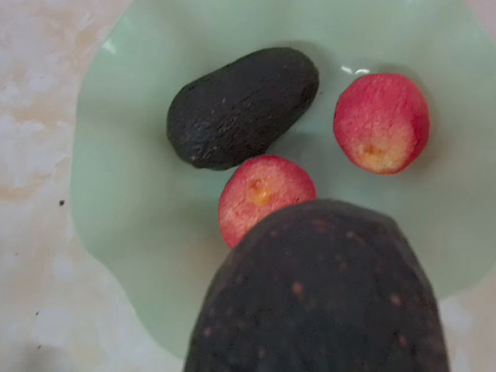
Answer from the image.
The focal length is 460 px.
Copying the photo's arrangement of the red apple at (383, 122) and the dark avocado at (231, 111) onto a shelf, which side would the dark avocado occupy, right or left?

Left

Starting from the centre of the picture, which direction leads toward the red apple, left or right?

Right

